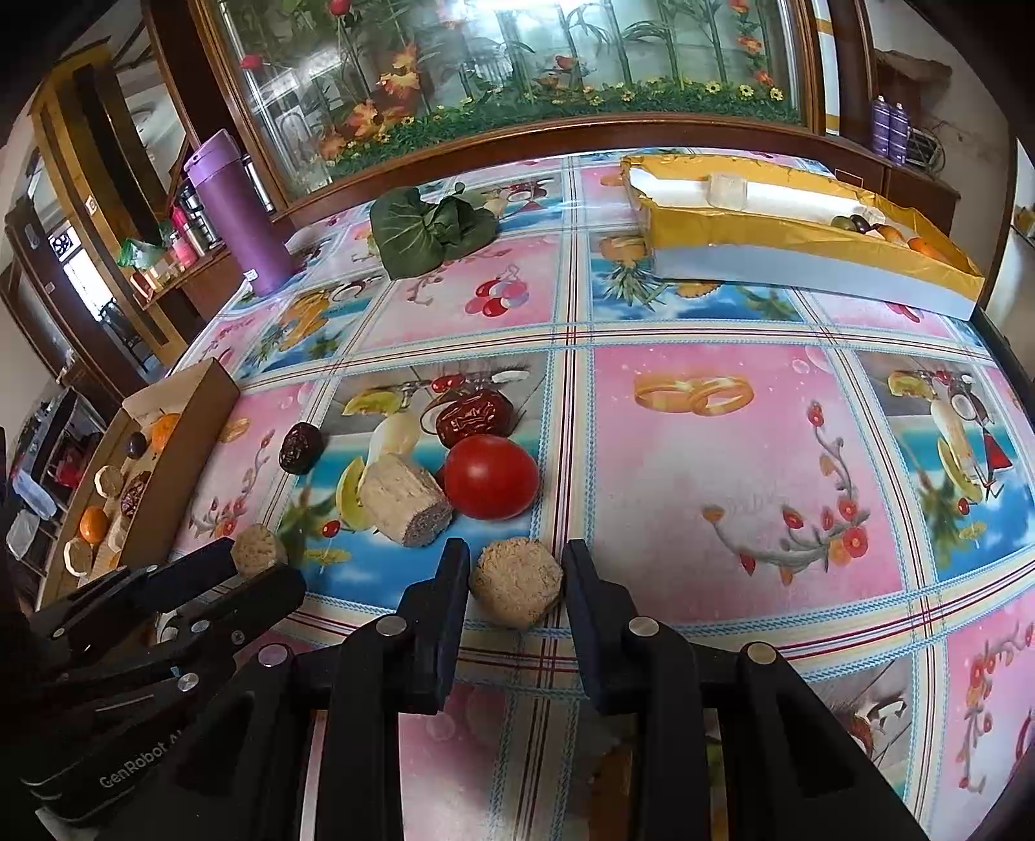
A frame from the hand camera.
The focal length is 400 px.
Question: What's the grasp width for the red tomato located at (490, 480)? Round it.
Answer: 3cm

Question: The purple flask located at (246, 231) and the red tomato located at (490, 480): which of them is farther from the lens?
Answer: the purple flask

